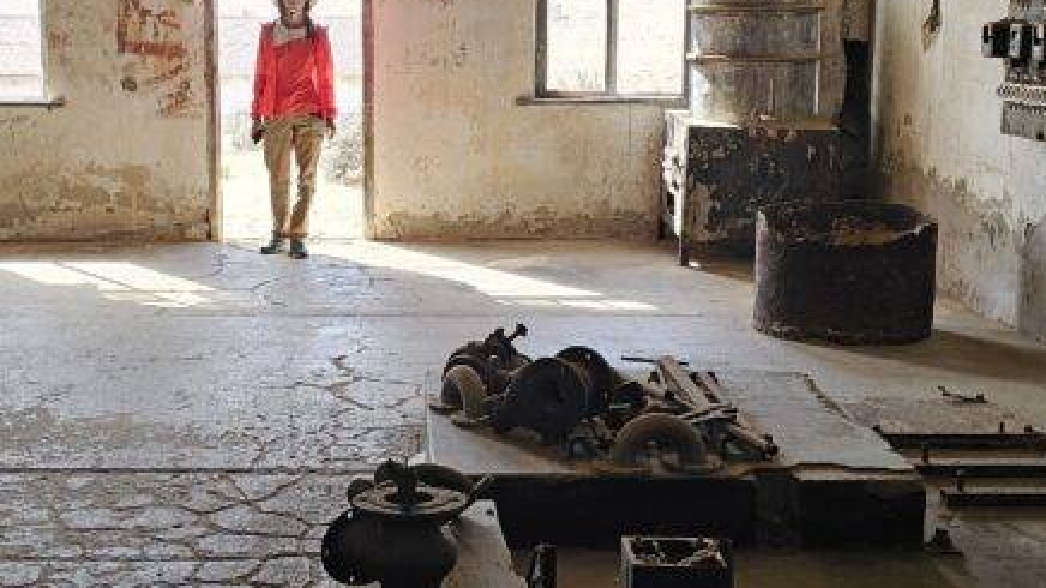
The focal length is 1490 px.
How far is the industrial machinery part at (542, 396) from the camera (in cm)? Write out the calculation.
Opposite edges: (491, 412), (593, 412)
Real span: about 31.5 cm
Span in the image = 593 - 491 = 102 px
Depth = focal length * real span / span in the image = 1490 * 31.5 / 102 = 460.1 cm
